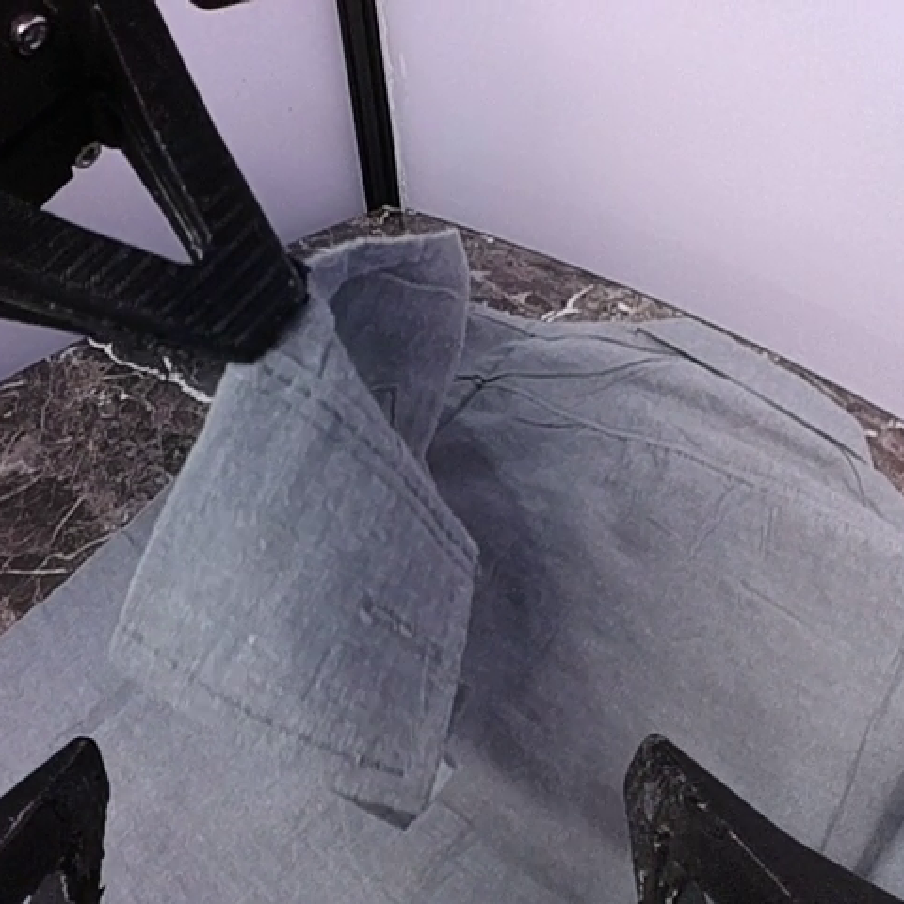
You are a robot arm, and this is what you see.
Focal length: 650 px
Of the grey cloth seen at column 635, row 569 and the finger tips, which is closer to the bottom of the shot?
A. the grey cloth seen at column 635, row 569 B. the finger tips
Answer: B
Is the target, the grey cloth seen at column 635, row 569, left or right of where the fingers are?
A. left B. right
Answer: B
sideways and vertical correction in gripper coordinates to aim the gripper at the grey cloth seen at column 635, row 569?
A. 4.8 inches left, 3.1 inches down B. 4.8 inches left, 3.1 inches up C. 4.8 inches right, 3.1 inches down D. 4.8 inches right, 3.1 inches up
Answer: C
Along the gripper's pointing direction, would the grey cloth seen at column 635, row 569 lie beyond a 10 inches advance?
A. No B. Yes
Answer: A
